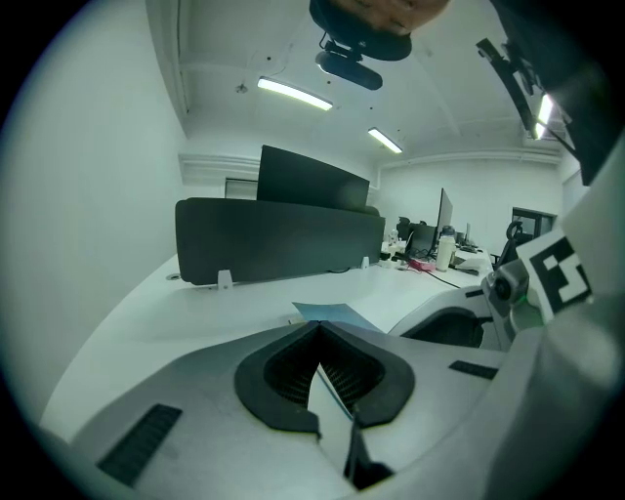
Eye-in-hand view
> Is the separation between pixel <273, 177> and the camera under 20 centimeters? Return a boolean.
False
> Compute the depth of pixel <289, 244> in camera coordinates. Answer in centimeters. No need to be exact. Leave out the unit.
47
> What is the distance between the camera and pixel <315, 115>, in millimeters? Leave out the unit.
2552
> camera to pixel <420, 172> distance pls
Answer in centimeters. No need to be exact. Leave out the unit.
326
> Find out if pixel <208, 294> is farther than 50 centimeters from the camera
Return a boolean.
False
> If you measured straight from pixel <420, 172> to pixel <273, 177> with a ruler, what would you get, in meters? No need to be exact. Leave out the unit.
4.51
